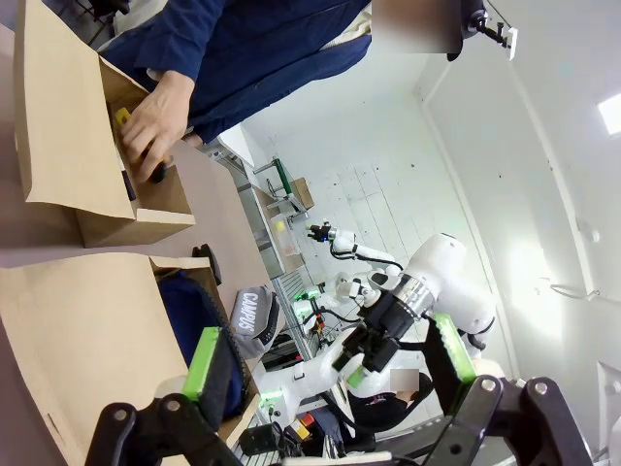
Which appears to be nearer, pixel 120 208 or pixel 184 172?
pixel 120 208

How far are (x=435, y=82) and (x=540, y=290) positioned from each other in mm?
2195

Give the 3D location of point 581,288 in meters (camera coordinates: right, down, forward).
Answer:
(2.005, 0.374, 2.034)

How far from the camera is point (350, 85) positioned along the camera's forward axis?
3.05m

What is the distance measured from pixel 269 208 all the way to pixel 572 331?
2.58m

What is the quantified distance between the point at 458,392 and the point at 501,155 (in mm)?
3007

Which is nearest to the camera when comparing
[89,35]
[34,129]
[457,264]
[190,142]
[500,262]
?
[34,129]

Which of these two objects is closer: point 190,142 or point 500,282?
point 190,142

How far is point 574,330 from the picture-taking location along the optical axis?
2.19 m

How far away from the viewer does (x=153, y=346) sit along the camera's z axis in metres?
0.30

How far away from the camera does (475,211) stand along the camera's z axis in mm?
3316

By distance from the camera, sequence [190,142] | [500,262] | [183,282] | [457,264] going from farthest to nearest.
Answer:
[500,262] → [190,142] → [457,264] → [183,282]

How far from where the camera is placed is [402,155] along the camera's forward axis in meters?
3.50

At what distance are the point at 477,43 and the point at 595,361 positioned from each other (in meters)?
2.64

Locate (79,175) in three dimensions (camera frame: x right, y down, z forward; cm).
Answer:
(-20.0, -5.5, 25.6)

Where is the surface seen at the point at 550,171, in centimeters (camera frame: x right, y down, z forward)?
(169.1, -47.0, 204.4)

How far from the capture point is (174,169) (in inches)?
21.01

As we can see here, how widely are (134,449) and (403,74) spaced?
11.738 ft

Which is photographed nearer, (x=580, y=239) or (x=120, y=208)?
(x=120, y=208)

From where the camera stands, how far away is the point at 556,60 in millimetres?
1566

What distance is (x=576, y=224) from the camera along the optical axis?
6.288 feet

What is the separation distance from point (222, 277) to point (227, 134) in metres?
0.98

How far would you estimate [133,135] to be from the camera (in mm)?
464
